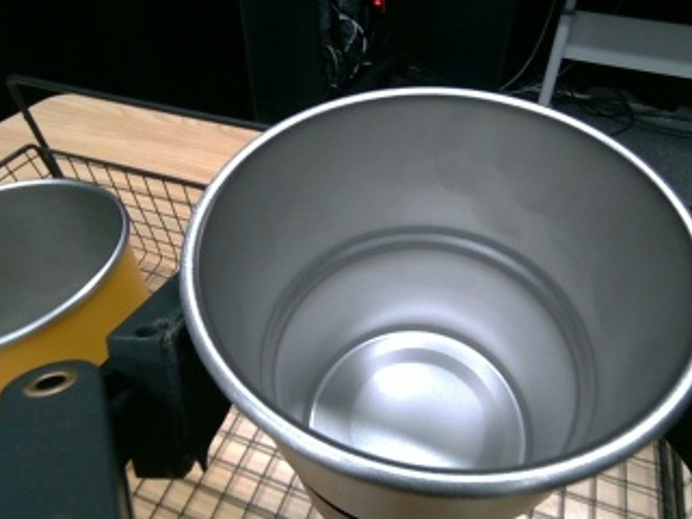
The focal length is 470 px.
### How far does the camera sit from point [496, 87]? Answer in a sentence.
Relative to the camera, point [496, 87] sits at a depth of 142.2cm.

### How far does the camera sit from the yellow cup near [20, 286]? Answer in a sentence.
Relative to the camera, the yellow cup near [20, 286] sits at a depth of 21.2cm.

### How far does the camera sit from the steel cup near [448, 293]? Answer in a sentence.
Relative to the camera, the steel cup near [448, 293] sits at a depth of 11.1cm.

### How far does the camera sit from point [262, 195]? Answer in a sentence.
Relative to the camera, point [262, 195] sits at a depth of 8.3cm.

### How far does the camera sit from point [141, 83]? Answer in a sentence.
Relative to the camera, point [141, 83] sits at a depth of 145.1cm.

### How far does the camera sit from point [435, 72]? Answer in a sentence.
Relative to the camera, point [435, 72] sits at a depth of 165.4cm.

